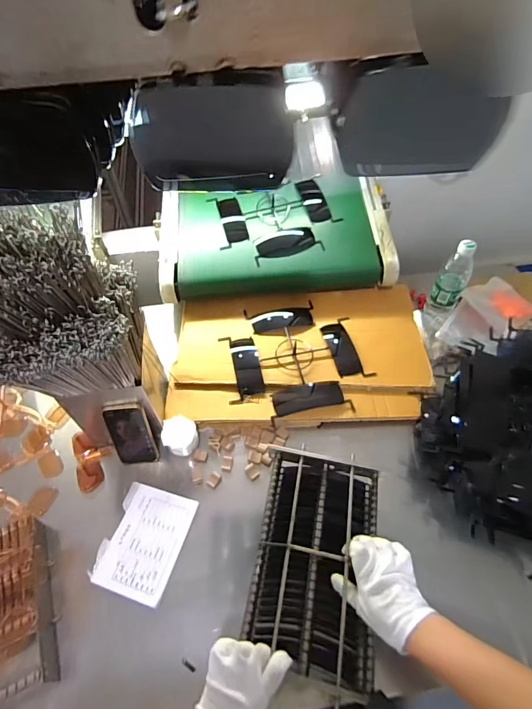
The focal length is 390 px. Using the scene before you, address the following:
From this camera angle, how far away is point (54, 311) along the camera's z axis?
1.832 ft

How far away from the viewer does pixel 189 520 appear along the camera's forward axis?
72.5cm

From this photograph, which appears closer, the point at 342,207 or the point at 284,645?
the point at 284,645

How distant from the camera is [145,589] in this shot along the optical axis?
2.140 feet

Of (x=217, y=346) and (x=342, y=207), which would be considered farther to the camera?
(x=342, y=207)

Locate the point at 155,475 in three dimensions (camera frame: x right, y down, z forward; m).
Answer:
(-0.292, 0.317, 1.028)

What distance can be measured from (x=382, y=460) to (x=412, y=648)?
1.302 ft

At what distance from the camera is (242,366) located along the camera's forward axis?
3.317ft

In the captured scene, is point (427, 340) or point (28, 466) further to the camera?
point (427, 340)

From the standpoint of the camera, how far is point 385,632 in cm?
52.6

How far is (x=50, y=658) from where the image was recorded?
60.8 cm

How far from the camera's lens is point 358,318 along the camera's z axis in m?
0.975

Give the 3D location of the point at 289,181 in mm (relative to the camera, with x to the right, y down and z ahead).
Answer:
(63, -479, 1059)

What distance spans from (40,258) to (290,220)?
674mm

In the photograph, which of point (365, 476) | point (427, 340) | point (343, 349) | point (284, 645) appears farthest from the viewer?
point (343, 349)

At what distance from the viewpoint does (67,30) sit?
4.08 inches

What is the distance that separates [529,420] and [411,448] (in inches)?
9.53

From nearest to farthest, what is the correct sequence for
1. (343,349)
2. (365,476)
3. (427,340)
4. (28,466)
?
(365,476), (28,466), (427,340), (343,349)

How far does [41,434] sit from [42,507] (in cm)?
16.9

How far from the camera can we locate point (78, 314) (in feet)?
1.858

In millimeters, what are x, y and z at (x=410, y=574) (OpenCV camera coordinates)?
(205, 313, 571)

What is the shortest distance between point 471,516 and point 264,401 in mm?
434

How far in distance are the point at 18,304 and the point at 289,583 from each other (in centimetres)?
60.1
